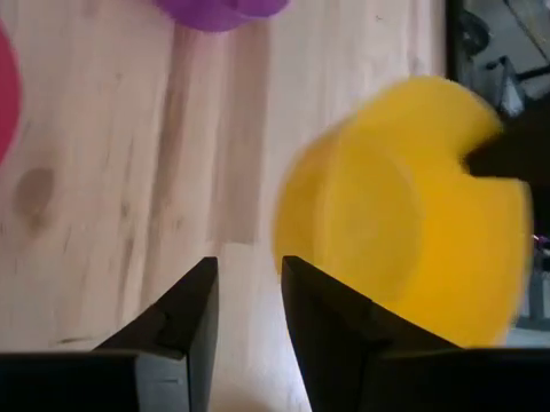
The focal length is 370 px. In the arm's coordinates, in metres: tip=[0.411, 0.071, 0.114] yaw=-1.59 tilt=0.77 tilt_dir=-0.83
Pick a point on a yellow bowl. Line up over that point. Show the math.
Yellow bowl: at (413, 229)
Where the gripper would land: (112, 267)
Error right in the image ~ 0.113 m
Error up in the image ~ 0.020 m
Image right, in the arm's axes = (cos(yaw), sin(yaw)) = (cos(-1.59), sin(-1.59)) = (-0.019, -1.000)
Image up, in the arm's axes = (-sin(yaw), cos(yaw)) = (1.000, -0.019)
Move = error right * image right + error up * image up = 0.113 * (-0.019, -1.000) + 0.020 * (1.000, -0.019) = (0.018, -0.113) m
Target = tip + move = (0.411, 0.071) + (0.018, -0.113) = (0.429, -0.042) m
Distance to move = sqrt(0.018**2 + (-0.113)**2) = 0.114 m
Lined up before the move (within 0.02 m)? 0.114 >= 0.02, so no
